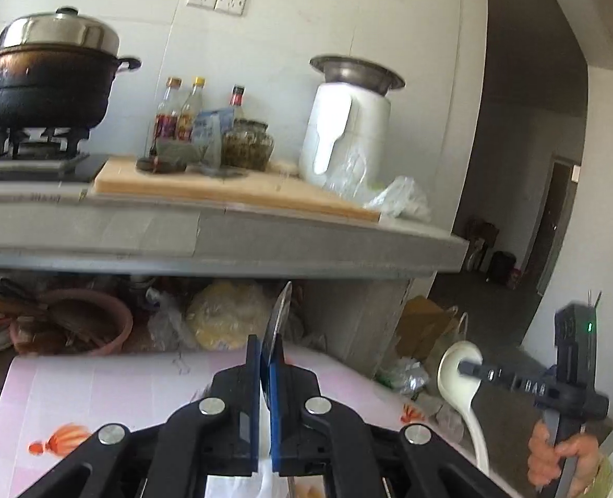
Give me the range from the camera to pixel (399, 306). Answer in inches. 28.6 in.
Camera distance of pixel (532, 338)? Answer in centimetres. 206.8 cm.
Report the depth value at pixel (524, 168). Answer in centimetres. 378.9 cm.
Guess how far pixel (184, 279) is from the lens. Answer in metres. 0.790 m.
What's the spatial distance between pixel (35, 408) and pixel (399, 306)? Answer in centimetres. 74.8 cm.
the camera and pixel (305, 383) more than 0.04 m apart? Yep.
